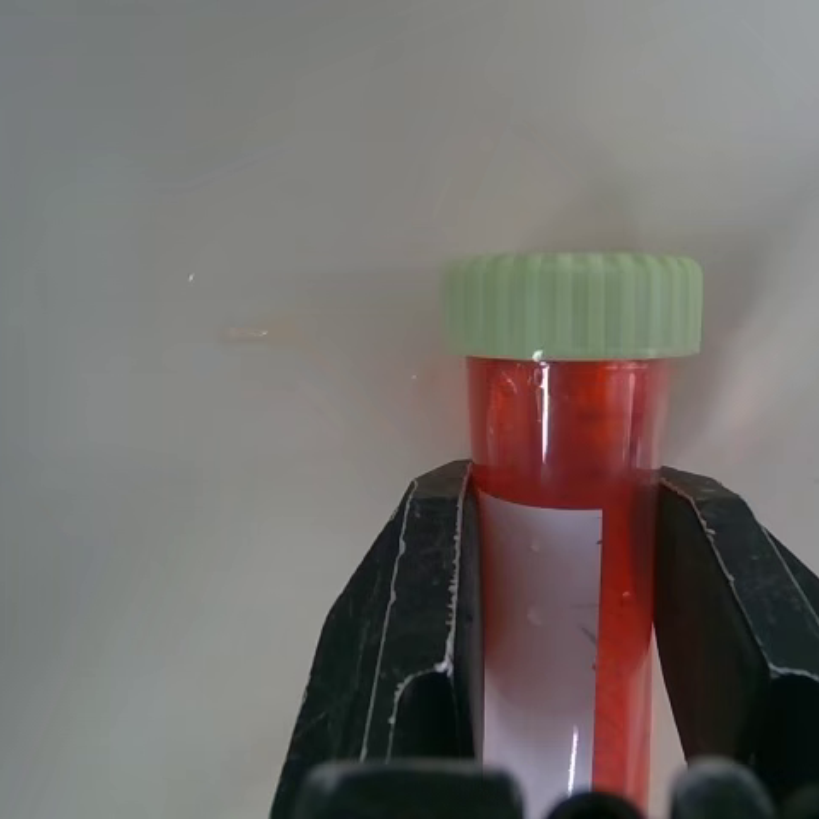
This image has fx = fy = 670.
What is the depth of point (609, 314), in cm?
7.7
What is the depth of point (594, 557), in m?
0.08
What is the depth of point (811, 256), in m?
0.11
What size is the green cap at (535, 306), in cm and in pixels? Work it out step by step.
Real size ~ 3.3 cm
Edges: (444, 306), (702, 306)
Apparent size = 702 - 444 = 258 px
